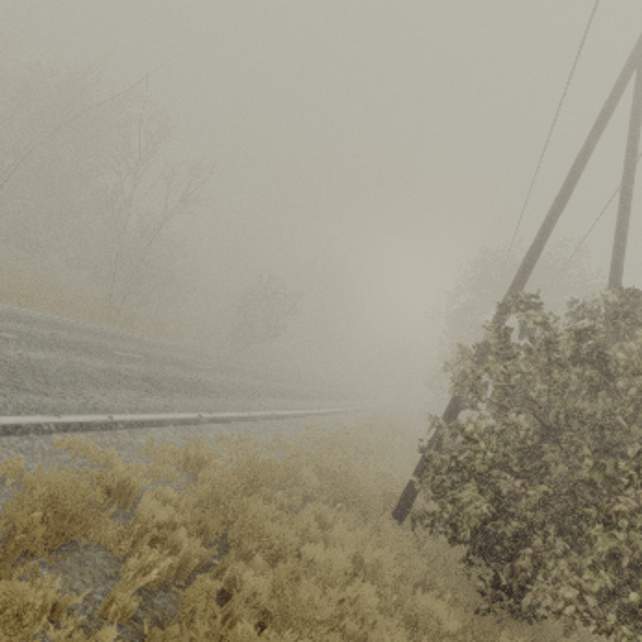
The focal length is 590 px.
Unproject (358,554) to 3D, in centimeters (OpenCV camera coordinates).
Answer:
(54, 333, 824)

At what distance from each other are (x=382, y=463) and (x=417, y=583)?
301 inches

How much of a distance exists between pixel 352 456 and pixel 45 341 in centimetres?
818

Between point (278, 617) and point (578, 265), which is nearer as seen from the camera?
point (278, 617)

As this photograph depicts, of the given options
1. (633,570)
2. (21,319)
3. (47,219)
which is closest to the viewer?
(633,570)

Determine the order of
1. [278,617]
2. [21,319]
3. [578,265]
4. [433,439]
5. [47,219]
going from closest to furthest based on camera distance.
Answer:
[278,617], [433,439], [21,319], [578,265], [47,219]

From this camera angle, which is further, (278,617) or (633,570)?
(633,570)

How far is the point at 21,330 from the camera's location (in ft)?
44.0

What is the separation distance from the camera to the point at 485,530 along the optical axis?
8.40 m

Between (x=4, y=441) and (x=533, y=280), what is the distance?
1345 inches

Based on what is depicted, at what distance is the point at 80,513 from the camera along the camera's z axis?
530 centimetres

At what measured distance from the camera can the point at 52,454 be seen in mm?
7555

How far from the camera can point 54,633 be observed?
13.4 ft

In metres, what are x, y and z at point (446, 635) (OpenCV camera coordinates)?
(1.53, 3.81, 6.90)

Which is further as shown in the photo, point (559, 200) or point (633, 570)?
point (559, 200)

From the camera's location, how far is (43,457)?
24.0 ft

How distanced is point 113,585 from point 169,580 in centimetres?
59

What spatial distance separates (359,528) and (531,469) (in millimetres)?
3017

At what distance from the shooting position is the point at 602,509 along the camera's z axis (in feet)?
20.7

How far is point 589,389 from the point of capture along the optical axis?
7829mm

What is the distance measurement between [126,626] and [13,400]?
191 inches
